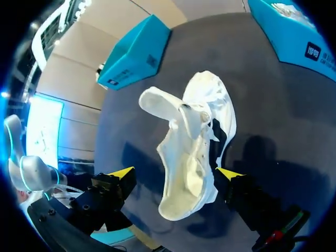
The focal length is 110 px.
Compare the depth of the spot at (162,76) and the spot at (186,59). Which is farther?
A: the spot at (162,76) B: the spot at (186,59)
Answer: A
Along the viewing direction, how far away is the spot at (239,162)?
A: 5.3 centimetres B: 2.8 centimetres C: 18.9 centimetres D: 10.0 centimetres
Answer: C
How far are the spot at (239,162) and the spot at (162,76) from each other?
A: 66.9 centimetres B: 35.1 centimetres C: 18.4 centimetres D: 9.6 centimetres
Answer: B
